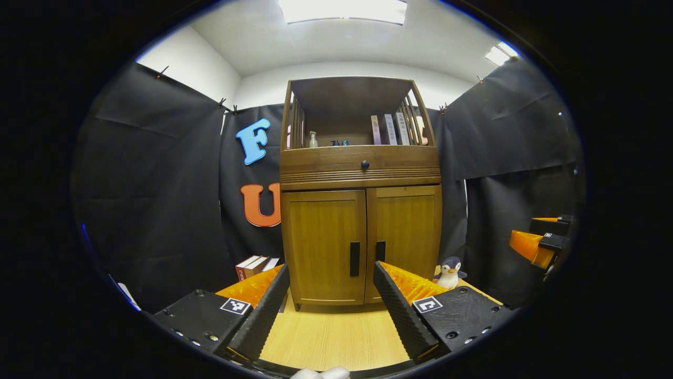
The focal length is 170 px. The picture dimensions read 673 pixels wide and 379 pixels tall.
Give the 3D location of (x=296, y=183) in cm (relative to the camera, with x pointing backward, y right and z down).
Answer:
(-53.7, -12.0, -2.8)

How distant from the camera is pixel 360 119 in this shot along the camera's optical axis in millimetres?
906

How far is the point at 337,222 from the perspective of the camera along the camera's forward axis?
52.7cm

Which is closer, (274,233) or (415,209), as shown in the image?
(415,209)

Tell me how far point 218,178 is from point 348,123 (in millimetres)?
935

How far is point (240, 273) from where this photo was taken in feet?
1.667

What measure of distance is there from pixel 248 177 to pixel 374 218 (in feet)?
2.823

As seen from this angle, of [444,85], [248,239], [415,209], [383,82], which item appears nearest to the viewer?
[415,209]

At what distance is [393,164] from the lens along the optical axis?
0.535 m

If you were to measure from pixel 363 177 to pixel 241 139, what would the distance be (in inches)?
37.10

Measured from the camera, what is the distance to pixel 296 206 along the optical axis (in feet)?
1.736

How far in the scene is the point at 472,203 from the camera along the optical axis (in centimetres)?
93.2

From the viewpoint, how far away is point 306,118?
899 mm

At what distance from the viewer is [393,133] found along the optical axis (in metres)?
0.738

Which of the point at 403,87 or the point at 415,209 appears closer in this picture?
the point at 415,209

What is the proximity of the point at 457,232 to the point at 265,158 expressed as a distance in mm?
1578

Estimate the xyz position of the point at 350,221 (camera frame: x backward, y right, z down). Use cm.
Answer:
(-52.7, 5.5, 10.8)

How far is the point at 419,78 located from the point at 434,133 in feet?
2.885

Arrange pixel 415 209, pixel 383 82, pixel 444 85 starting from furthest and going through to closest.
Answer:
1. pixel 444 85
2. pixel 383 82
3. pixel 415 209

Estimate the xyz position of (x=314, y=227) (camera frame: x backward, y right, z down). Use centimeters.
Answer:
(-52.8, -6.1, 13.0)

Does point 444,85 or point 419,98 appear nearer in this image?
point 419,98

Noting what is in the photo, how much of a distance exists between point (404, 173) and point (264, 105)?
47.97 inches

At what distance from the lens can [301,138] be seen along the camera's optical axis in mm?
754
